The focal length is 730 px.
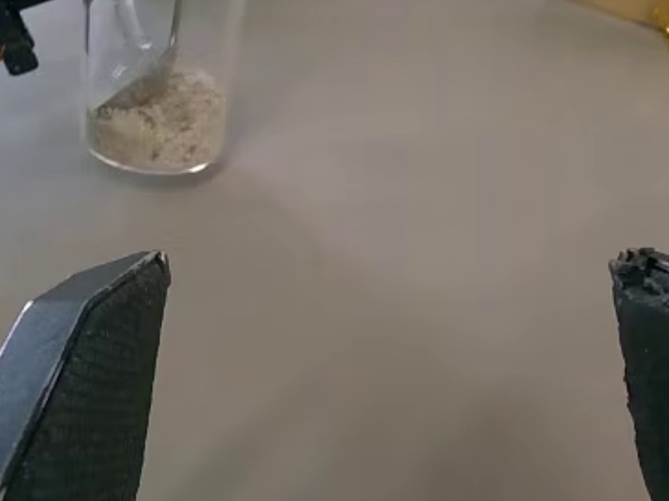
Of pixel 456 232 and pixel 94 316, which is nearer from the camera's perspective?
pixel 94 316

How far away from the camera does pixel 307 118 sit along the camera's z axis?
1.228 ft

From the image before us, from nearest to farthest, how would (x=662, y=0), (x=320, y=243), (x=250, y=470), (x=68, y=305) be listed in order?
(x=68, y=305) → (x=250, y=470) → (x=320, y=243) → (x=662, y=0)

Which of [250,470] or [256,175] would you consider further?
[256,175]

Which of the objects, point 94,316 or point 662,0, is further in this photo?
point 662,0

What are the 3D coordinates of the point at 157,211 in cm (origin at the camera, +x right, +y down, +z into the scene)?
(-7.6, -1.7, 31.1)

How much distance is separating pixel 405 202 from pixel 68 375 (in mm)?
264

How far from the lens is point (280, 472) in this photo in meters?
0.22

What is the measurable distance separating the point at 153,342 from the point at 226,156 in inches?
10.09

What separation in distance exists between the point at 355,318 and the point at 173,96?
12.4cm

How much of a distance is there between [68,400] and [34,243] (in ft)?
0.80

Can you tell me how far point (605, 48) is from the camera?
457 mm

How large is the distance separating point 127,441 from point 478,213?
25.5 cm

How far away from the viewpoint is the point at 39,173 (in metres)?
0.33

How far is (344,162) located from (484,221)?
0.238 ft

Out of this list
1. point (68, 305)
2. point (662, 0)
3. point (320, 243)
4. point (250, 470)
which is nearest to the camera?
point (68, 305)

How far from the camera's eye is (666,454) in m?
0.09

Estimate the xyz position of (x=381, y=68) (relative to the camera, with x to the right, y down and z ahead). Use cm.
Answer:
(2.7, -10.6, 41.9)

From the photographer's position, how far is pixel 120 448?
0.265 feet

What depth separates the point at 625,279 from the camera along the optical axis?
0.319 feet

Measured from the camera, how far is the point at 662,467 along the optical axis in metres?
0.09

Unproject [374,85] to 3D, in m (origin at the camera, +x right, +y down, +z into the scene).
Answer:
(0.022, -0.092, 0.405)

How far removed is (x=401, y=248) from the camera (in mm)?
299
